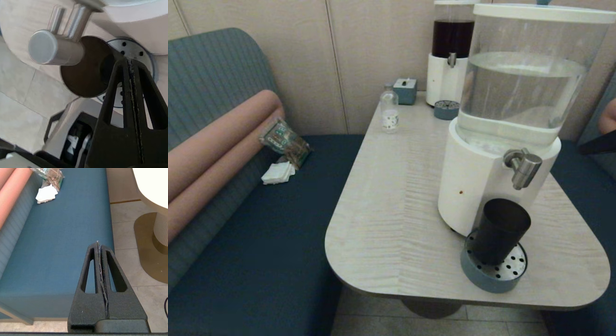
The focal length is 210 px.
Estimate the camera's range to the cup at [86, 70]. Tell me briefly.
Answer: The camera is 25.7 cm from the cup at [86, 70].
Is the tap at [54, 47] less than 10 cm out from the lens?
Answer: no
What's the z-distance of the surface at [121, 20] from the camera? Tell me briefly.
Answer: It's roughly 16.0 cm from the lens.
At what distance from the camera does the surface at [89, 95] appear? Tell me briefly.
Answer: It's roughly 25.5 cm from the lens.
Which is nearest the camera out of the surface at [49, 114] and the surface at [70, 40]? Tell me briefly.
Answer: The surface at [70, 40], it seems.
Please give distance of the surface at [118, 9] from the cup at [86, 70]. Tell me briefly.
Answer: That's roughly 11.0 cm.
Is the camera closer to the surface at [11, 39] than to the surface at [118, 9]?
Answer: no
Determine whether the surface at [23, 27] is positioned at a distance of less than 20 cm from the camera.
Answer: no
